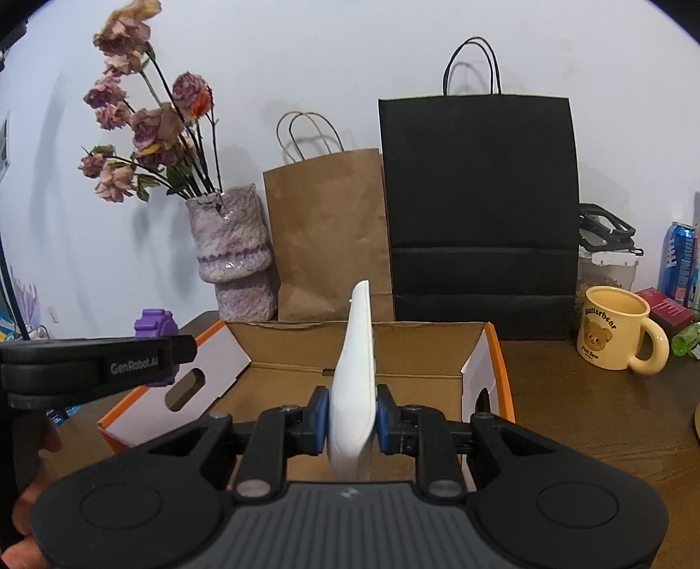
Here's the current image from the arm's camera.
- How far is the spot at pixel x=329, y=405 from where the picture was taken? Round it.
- 12 centimetres, roughly.
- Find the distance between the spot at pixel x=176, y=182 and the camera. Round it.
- 46 centimetres.
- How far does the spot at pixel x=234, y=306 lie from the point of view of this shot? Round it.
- Depth: 54 centimetres.
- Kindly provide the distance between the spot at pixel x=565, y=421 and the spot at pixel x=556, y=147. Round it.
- Looks like 32 centimetres.
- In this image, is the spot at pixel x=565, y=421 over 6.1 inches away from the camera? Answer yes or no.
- Yes.
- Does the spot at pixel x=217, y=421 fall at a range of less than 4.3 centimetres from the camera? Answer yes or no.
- No.
